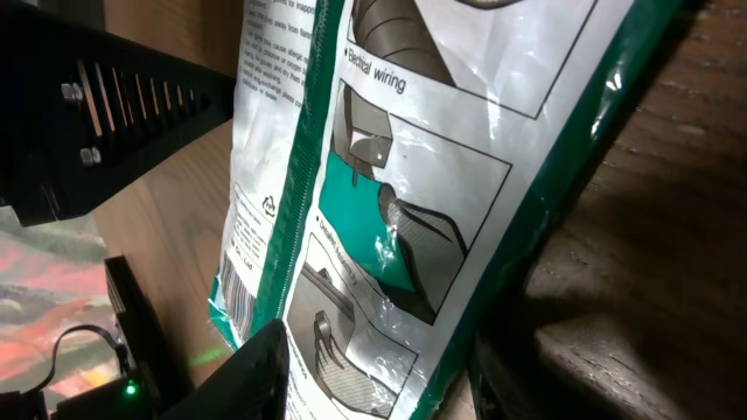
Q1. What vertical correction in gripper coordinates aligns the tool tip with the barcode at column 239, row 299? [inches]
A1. 1.1 inches down

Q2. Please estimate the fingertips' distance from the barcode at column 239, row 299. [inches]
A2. approx 3.3 inches

